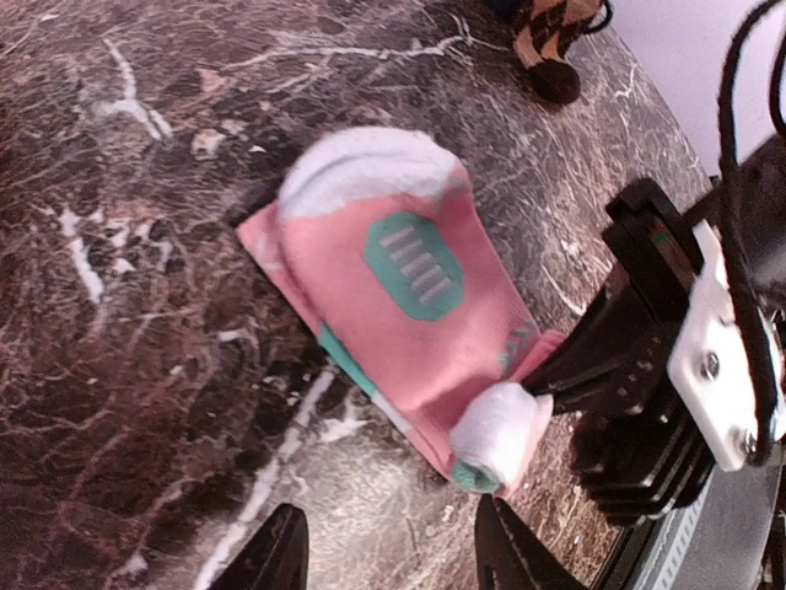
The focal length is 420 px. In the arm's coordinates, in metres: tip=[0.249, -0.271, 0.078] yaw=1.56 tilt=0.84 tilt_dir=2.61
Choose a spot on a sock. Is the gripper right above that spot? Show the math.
Sock: at (372, 242)
Going straight down, the gripper lands at: (303, 479)
Gap right in the image ≈ 0.023 m
Gap up in the image ≈ 0.094 m
Image right, in the arm's axes = (cos(yaw), sin(yaw)) = (cos(1.56), sin(1.56)) = (0.011, 1.000)
Image up, in the arm's axes = (-sin(yaw), cos(yaw)) = (-1.000, 0.011)
Move = gap right × image right + gap up × image up = 0.023 × (0.011, 1.000) + 0.094 × (-1.000, 0.011) = (-0.094, 0.024) m
Target = tip + move = (0.249, -0.271) + (-0.094, 0.024) = (0.155, -0.247) m
Distance to move = √((-0.094)² + 0.024²) = 0.097 m
Lined up (within 0.02 m)? 0.097 ≥ 0.02, so no
